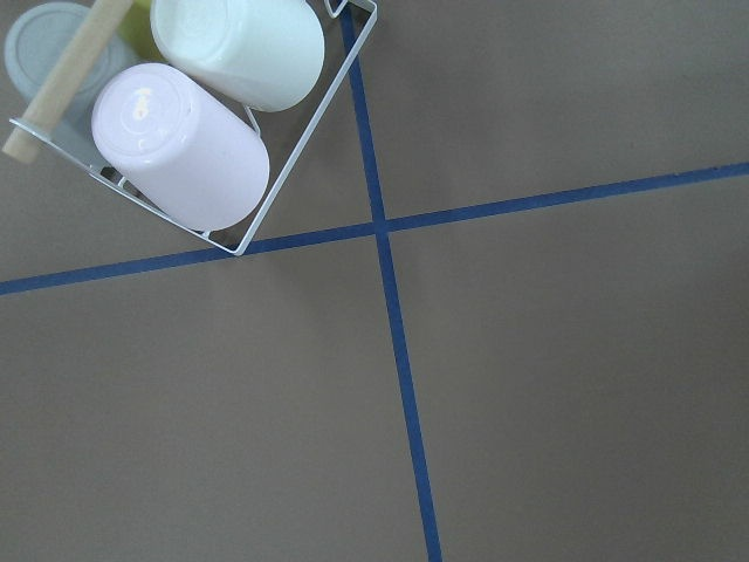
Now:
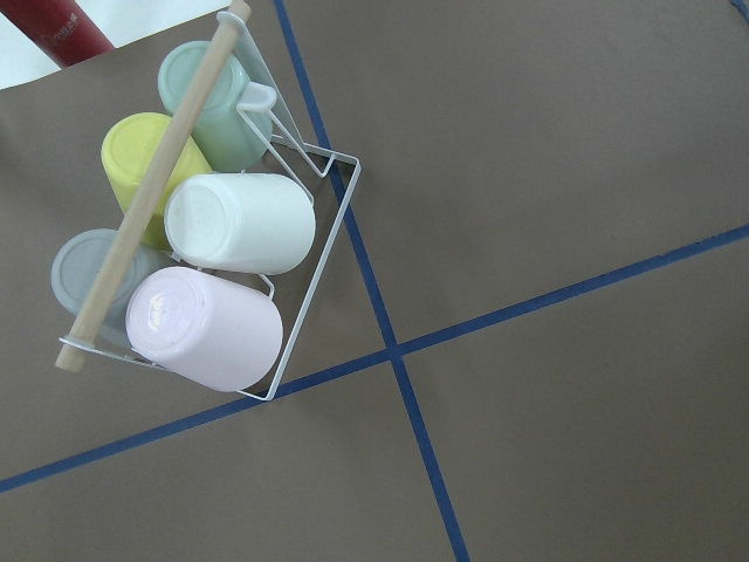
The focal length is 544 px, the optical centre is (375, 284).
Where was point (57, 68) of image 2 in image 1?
out of view
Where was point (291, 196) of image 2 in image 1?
[305, 14]
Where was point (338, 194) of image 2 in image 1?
[347, 43]
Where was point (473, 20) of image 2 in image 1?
out of view
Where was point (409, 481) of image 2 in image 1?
[374, 360]
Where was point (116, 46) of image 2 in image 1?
out of view
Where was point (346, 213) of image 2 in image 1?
[353, 65]
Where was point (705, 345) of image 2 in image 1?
[697, 273]
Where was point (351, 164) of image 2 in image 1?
[367, 10]
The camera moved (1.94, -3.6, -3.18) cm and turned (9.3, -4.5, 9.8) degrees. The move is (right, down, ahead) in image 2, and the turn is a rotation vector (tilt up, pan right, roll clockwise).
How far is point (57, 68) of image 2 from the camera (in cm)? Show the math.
Match in image 1: out of view, so can't triangulate
Depth by eye ≈ 62.0 cm
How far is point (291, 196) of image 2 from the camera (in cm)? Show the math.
Match in image 1: (305, 14)
Lens distortion: small
Corrected for the turn = (305, 14) rotated by (-9.3, 4.5, -9.8) degrees = (316, 129)
Shift in y = 129 − 196 = -67 px
Pixels from centre = 129 − 284 = -155 px
Depth = (focal length × move down − pixels from centre × move ahead) / shift = (544 × (-3.6) − (-155) × (-3.18)) / (-67) = (-1958.4 − 492.9) / (-67) = -2451.3 / (-67) = 36.6 cm
